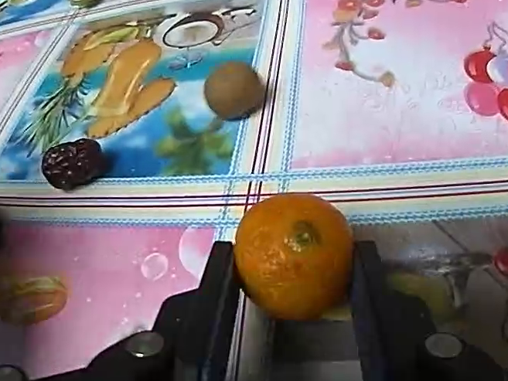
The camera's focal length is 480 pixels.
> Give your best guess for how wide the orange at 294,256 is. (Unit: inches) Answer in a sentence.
The orange at 294,256 is approximately 1.1 inches in width.
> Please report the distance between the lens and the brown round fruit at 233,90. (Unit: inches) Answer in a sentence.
The depth of the brown round fruit at 233,90 is 7.0 inches.
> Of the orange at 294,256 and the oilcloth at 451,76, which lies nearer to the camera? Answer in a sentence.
Of the oilcloth at 451,76 and the orange at 294,256, the one nearer the lens is the orange.
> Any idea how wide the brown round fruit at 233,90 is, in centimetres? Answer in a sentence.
The brown round fruit at 233,90 has a width of 2.3 centimetres.
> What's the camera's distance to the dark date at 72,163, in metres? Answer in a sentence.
The dark date at 72,163 lies at roughly 0.168 metres from the camera.
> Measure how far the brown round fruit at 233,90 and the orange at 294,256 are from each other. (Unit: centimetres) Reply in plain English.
Straight-line distance, the brown round fruit at 233,90 to the orange at 294,256: 9.1 centimetres.
